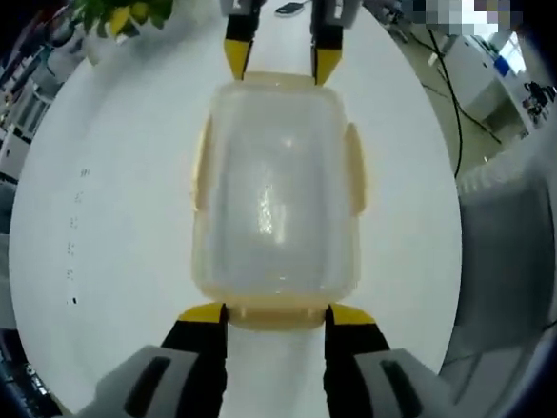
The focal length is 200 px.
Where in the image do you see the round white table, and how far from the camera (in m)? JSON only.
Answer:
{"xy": [118, 213], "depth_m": 0.201}

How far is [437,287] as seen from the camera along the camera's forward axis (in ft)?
0.617

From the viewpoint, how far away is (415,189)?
0.715 ft

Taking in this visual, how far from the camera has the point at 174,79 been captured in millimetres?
256

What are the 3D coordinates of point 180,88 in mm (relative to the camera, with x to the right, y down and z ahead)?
(-155, -193, 250)

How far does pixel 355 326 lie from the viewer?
76 mm

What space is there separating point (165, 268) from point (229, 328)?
9.4 cm

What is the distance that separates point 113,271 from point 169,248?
99 millimetres

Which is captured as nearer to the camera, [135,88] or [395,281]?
[395,281]

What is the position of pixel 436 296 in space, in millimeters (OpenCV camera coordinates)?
(210, 115, 185)

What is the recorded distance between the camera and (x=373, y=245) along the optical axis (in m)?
0.201

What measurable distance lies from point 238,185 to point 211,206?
0.108ft

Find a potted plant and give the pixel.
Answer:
(128, 4)

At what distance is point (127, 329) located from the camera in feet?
0.543

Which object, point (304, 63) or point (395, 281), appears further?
point (304, 63)

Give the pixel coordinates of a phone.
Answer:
(289, 9)

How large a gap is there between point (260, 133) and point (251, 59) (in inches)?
7.47

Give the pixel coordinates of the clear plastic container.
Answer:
(275, 194)

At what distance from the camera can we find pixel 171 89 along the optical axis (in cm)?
25.0

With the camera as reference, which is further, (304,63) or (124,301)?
(304,63)

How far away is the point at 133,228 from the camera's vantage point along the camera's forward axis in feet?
0.647
